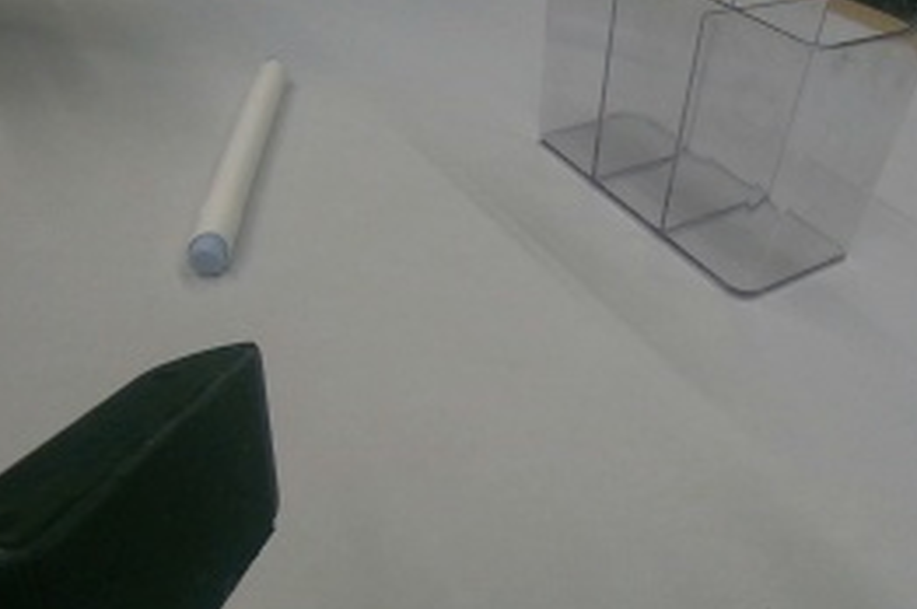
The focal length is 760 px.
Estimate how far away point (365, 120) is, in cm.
32.5
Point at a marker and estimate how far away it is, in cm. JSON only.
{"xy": [211, 246], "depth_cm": 23.1}
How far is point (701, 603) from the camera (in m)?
0.17
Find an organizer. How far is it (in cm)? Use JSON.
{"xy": [743, 26], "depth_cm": 21.2}
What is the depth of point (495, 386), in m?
0.21
